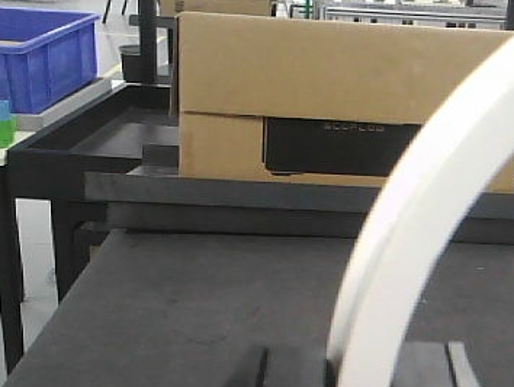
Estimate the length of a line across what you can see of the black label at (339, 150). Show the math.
Actual size ≈ 7.3 cm
Opposite edges: (339, 173), (340, 121)
Apparent size = sqrt((340 - 339)^2 + (173 - 121)^2) = 52 px
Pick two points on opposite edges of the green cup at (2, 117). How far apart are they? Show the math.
Actual size ≈ 8.8 cm
Opposite edges: (2, 101), (2, 147)
Apparent size = 147 - 101 = 46 px
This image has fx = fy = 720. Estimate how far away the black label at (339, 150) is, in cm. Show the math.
Depth = focal length * actual size / apparent size = 720 * 7.3 / 52 = 101.1 cm
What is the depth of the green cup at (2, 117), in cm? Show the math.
Depth = focal length * actual size / apparent size = 720 * 8.8 / 46 = 137.7 cm
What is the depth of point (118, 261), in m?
0.908
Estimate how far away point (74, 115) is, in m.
1.576
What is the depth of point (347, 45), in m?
0.944
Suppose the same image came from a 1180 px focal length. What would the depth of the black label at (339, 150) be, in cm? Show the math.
Depth = focal length * actual size / apparent size = 1180 * 7.3 / 52 = 165.7 cm
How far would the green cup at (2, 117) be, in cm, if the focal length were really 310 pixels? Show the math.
Depth = focal length * actual size / apparent size = 310 * 8.8 / 46 = 59.3 cm
